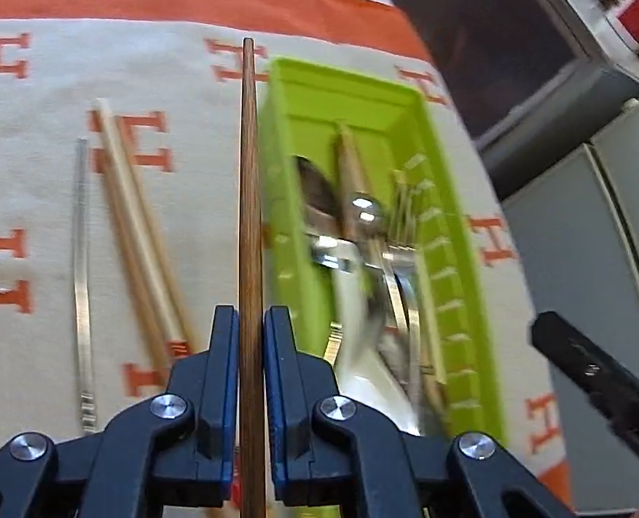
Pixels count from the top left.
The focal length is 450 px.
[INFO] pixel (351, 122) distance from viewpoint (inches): 12.2
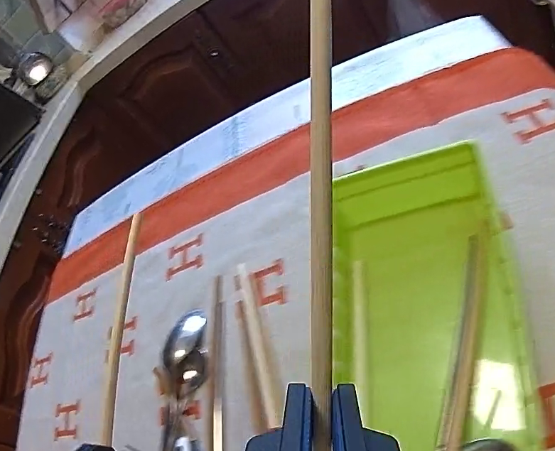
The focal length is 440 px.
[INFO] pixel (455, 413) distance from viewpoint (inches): 7.9
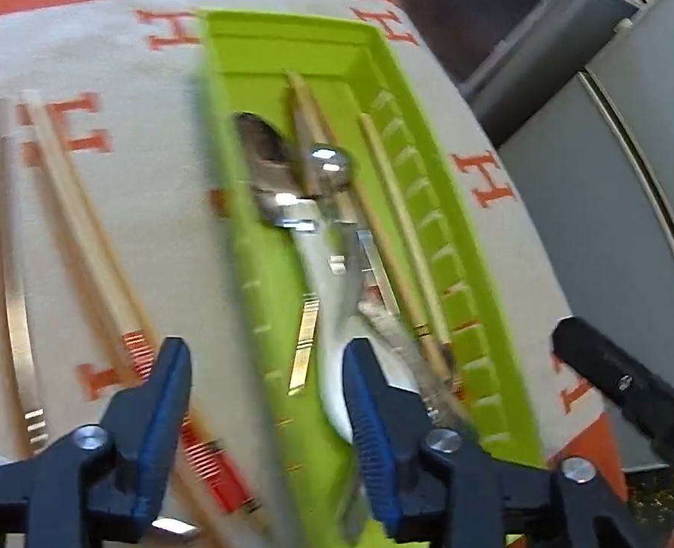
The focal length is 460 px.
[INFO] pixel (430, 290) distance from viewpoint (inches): 10.0
